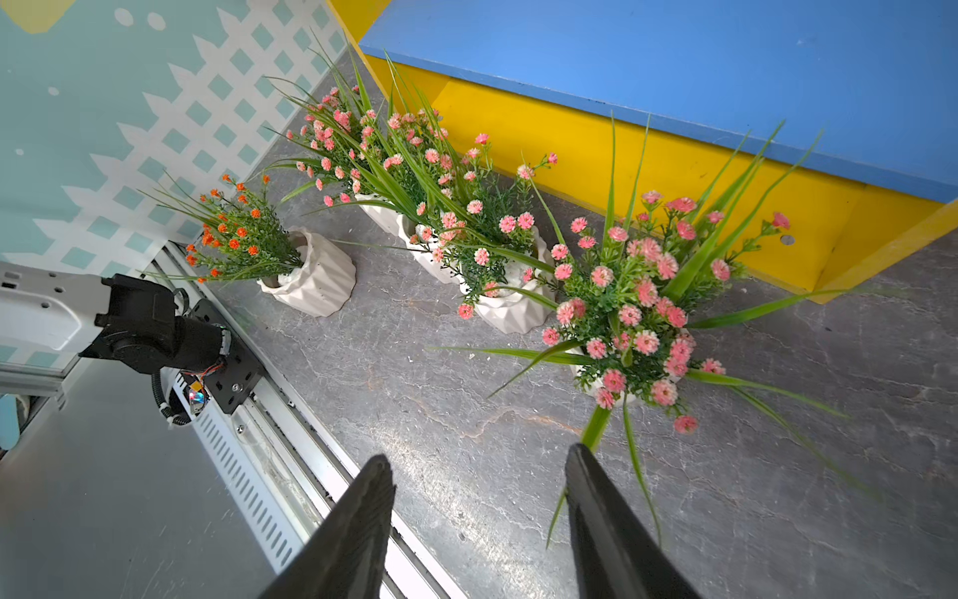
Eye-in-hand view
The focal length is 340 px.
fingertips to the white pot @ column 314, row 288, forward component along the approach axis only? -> approx. 11.7 in
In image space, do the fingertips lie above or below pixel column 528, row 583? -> above
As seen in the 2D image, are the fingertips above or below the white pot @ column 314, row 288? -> below
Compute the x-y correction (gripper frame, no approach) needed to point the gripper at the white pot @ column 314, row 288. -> 7.5 in left, 3.5 in down
